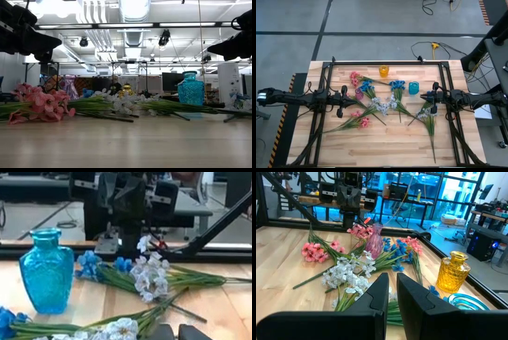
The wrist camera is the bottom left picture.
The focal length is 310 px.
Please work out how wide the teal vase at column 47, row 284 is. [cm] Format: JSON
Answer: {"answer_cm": 8}
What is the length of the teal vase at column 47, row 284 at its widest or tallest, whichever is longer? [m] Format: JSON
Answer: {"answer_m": 0.13}
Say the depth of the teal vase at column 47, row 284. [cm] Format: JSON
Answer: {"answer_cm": 46}
